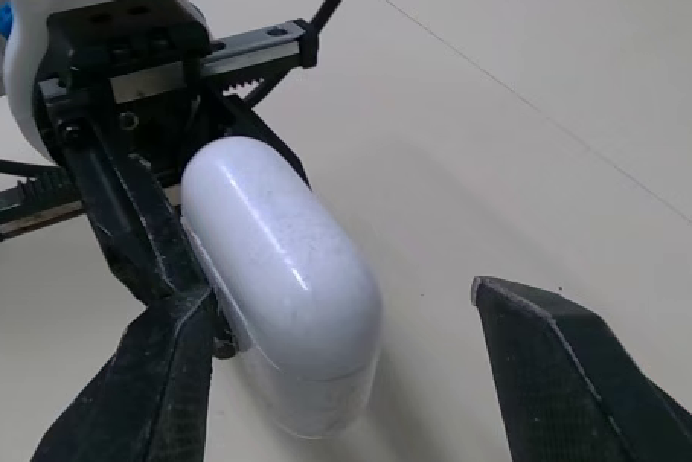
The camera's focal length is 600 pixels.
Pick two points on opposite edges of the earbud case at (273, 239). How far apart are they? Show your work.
Actual size ≈ 5.8 cm
Edge pixels: (230, 136), (350, 421)
Apparent size = √((350 - 230)² + (421 - 136)²) = 309 px
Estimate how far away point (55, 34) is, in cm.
15.0
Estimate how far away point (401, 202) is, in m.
0.296
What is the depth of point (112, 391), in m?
0.069
